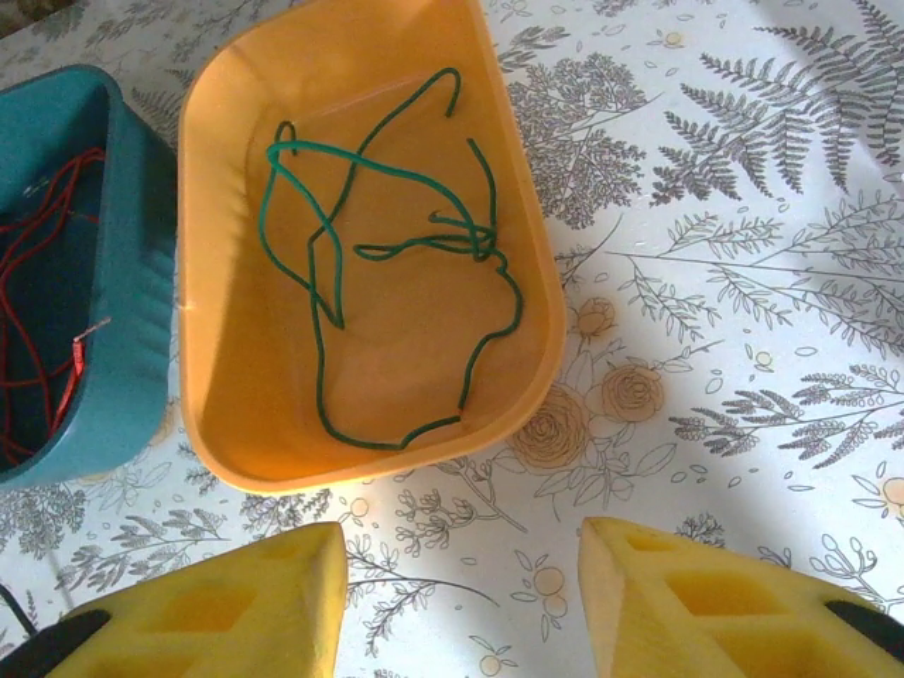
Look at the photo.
<question>How far is the orange tub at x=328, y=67 from where the fingertips are? Measure in centimetres. Tell me briefly.</question>
<answer>30.0 centimeters from the fingertips.</answer>
